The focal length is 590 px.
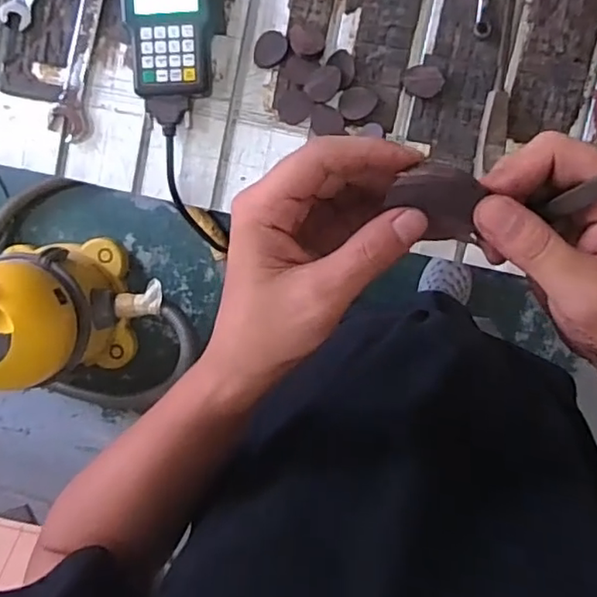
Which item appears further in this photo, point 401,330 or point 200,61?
point 200,61

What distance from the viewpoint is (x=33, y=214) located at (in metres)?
1.508

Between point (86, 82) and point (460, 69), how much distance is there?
0.447m

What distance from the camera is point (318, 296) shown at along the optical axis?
25.4 centimetres

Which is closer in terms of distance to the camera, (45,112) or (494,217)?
(494,217)

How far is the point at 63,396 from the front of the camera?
1570mm

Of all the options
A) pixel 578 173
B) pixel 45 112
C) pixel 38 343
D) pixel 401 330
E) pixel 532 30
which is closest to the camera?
pixel 578 173

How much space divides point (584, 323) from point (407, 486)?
0.118 meters

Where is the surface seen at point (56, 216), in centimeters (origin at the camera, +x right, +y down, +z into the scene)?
(-62.3, -21.1, 151.2)

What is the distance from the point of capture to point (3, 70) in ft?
2.360

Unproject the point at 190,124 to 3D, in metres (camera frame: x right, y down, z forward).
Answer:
(-0.131, -0.210, 0.706)

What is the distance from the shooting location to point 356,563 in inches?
10.31

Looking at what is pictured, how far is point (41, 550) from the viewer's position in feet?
1.310

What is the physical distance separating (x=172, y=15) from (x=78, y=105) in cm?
16.2

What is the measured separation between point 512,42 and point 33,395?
1.410 m

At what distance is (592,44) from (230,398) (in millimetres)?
618

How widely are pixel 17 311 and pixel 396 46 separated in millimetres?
877

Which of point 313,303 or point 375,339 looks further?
point 375,339

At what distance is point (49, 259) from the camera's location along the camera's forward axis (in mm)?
1273

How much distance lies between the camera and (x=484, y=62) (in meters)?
0.666

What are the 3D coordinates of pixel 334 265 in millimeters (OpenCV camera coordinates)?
(15, -14, 257)

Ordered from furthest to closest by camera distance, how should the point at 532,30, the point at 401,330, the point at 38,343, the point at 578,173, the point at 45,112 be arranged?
the point at 38,343 > the point at 45,112 > the point at 532,30 > the point at 401,330 > the point at 578,173

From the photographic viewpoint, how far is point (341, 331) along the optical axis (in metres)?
0.467
